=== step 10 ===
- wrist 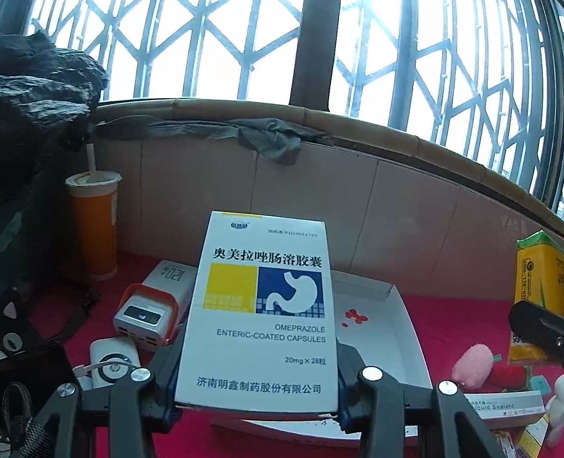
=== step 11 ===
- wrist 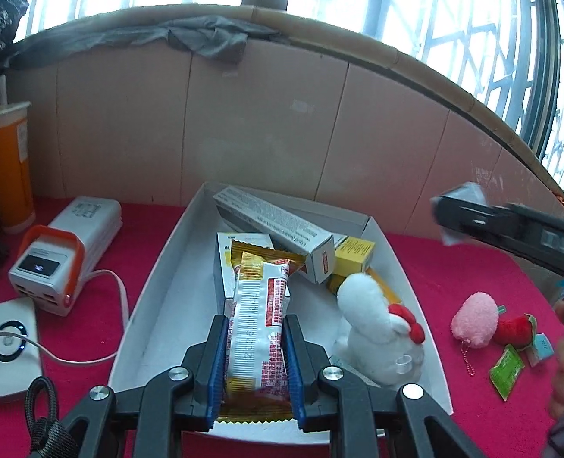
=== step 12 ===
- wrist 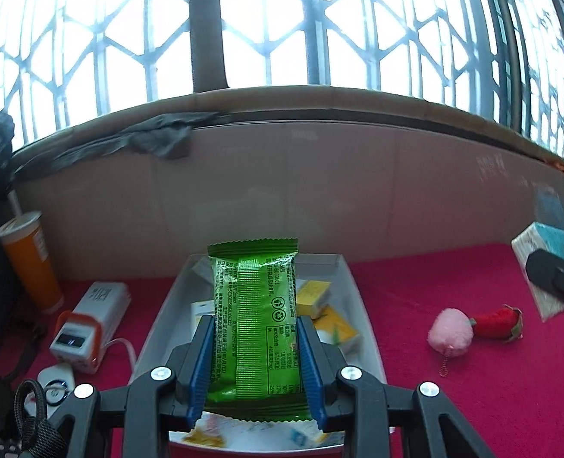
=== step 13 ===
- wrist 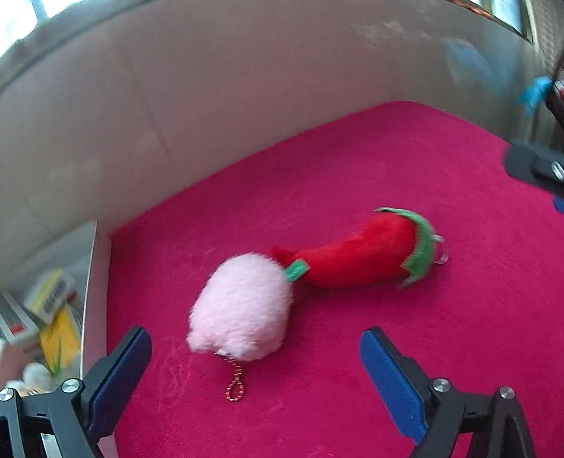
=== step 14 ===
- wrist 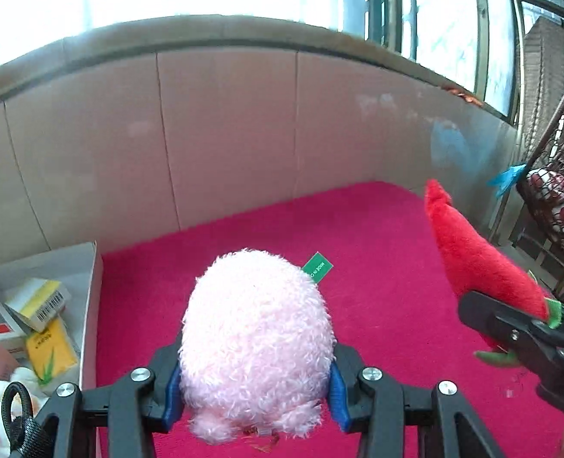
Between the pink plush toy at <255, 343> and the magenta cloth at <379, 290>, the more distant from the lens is the magenta cloth.
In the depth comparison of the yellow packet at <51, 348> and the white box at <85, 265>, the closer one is the yellow packet.
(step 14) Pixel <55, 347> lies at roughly 14.6 cm from the camera.
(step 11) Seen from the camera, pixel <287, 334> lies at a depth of 9.8 cm.
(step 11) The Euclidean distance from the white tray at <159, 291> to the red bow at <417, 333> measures 20.7 cm.
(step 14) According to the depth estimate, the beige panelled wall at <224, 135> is 34.3 cm from the camera.
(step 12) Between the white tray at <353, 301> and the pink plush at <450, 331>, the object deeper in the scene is the white tray.
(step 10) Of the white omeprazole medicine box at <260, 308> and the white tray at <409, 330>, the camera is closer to the white omeprazole medicine box.
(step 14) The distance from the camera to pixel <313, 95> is 38.6 cm.
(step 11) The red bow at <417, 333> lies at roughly 14.8 cm from the camera.
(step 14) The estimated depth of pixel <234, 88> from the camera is 31.7 cm.
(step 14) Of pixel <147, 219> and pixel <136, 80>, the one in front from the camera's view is pixel <136, 80>.
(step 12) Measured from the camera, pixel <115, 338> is 29.1 cm away.
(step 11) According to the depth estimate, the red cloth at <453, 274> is 39.0 cm from the camera.
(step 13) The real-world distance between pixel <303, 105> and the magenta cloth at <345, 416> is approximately 37.7 cm.
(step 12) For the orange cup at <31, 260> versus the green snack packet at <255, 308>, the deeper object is the orange cup.
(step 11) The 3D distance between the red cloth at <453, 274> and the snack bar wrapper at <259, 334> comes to 42.7 cm.
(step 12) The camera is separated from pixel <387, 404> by 6.1 cm.
